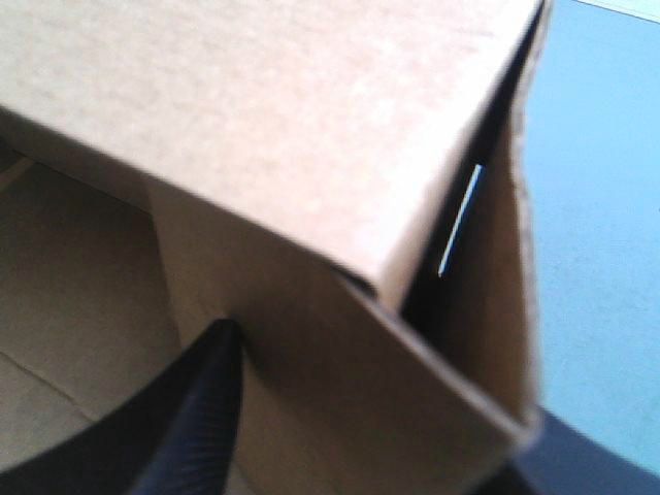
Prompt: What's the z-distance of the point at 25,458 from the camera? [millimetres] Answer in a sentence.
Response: The estimated depth of the point at 25,458 from the camera is 219 mm.

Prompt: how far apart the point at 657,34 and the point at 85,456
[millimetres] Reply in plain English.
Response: Straight-line distance, the point at 657,34 to the point at 85,456: 507 mm.

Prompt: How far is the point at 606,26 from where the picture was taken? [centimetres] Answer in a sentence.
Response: The point at 606,26 is at a depth of 43.1 cm.

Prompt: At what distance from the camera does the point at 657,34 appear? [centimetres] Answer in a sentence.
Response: Seen from the camera, the point at 657,34 lies at a depth of 42.6 cm.

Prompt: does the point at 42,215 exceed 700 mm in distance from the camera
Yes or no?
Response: no

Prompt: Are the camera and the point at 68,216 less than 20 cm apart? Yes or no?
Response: no

